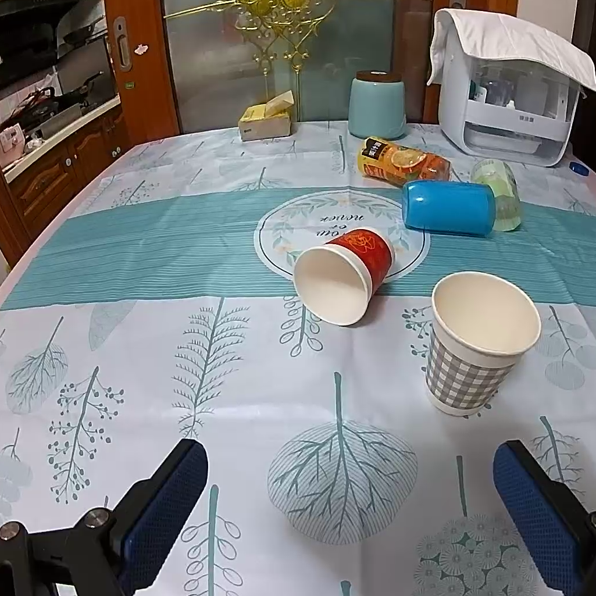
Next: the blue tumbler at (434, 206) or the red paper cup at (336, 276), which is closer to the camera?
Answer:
The red paper cup
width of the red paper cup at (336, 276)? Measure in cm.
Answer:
6.5 cm
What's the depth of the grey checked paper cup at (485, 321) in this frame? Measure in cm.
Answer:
24.0 cm
